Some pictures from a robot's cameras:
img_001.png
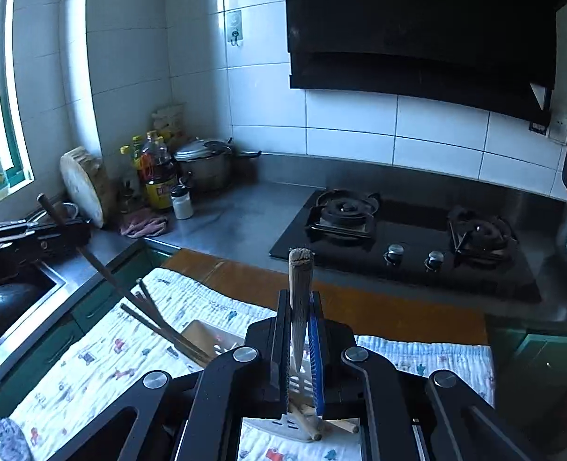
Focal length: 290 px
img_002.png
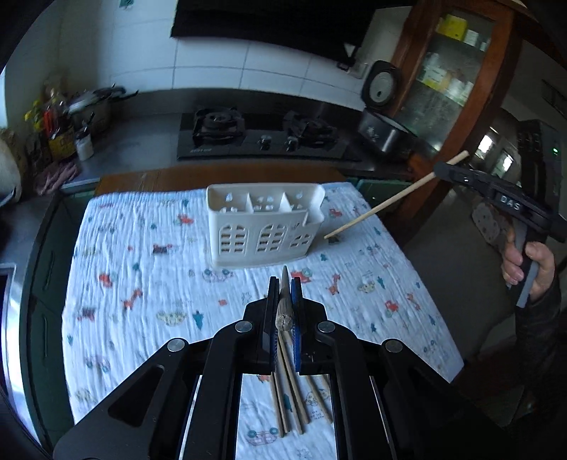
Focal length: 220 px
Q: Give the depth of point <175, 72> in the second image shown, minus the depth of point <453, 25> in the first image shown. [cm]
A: 13.5 cm.
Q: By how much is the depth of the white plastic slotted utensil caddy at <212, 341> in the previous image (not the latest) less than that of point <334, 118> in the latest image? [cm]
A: 80.1 cm.
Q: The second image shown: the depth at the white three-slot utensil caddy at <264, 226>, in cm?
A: 32.3 cm.
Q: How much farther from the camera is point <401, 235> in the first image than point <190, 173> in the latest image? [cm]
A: 24.8 cm.
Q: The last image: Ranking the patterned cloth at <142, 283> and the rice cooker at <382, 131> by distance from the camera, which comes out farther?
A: The rice cooker.
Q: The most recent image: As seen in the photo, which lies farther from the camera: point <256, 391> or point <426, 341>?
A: Point <426, 341>.
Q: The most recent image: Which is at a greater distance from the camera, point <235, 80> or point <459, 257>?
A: Point <459, 257>.
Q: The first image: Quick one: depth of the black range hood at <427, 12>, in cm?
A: 57.9 cm.
